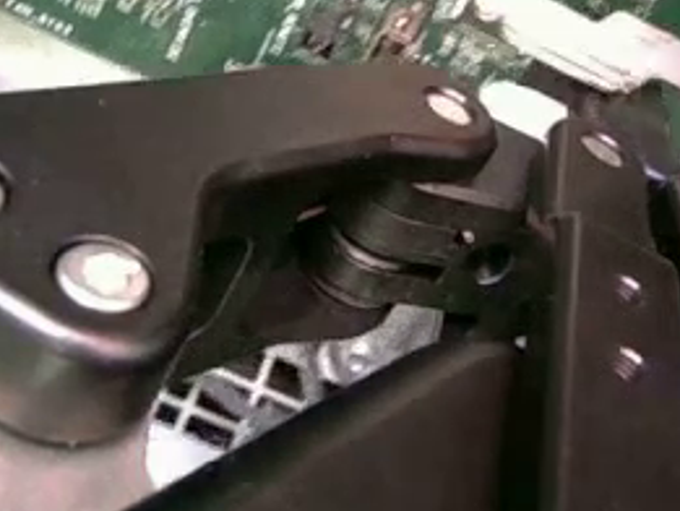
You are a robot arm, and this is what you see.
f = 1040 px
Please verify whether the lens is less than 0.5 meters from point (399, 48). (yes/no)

Yes.

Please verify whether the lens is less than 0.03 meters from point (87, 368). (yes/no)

No.

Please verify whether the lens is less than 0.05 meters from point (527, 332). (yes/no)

No.

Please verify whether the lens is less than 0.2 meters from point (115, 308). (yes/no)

Yes.

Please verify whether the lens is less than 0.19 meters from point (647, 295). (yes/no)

Yes.

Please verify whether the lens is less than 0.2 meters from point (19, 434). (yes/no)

Yes.

